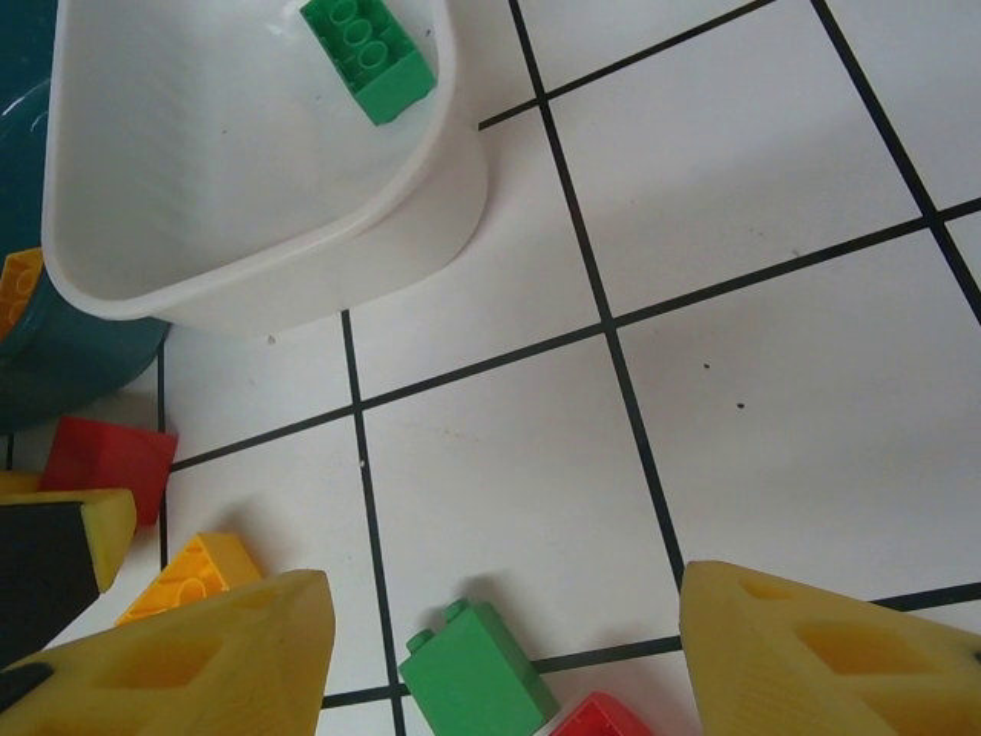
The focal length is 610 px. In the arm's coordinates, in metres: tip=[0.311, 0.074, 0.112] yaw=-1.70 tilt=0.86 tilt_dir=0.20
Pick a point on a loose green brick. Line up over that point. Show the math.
Loose green brick: at (477, 675)
Spot straight below the gripper: (622, 588)
Gap right in the image ≈ -0.041 m
Gap up in the image ≈ -0.024 m
Image right, in the arm's axes = (cos(yaw), sin(yaw)) = (cos(-1.70), sin(-1.70)) = (-0.129, -0.992)
Image up, in the arm's axes = (-sin(yaw), cos(yaw)) = (0.992, -0.129)
Move = gap right * image right + gap up * image up = -0.041 * (-0.129, -0.992) + (-0.024) * (0.992, -0.129) = (-0.019, 0.044) m
Target = tip + move = (0.311, 0.074) + (-0.019, 0.044) = (0.292, 0.118) m
Length of the move = sqrt((-0.019)^2 + 0.044^2) = 0.048 m
Lined up to begin with (within 0.02 m)? 0.048 >= 0.02, so no
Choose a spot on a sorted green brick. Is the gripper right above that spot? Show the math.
Sorted green brick: at (370, 52)
Spot straight below the gripper: (622, 588)
Gap right in the image ≈ -0.077 m
Gap up in the image ≈ 0.208 m
Image right, in the arm's axes = (cos(yaw), sin(yaw)) = (cos(-1.70), sin(-1.70)) = (-0.129, -0.992)
Image up, in the arm's axes = (-sin(yaw), cos(yaw)) = (0.992, -0.129)
Move = gap right * image right + gap up * image up = -0.077 * (-0.129, -0.992) + 0.208 * (0.992, -0.129) = (0.216, 0.050) m
Target = tip + move = (0.311, 0.074) + (0.216, 0.050) = (0.527, 0.124) m
Length of the move = sqrt(0.216^2 + 0.050^2) = 0.222 m
Lined up (within 0.02 m)? 0.222 >= 0.02, so no
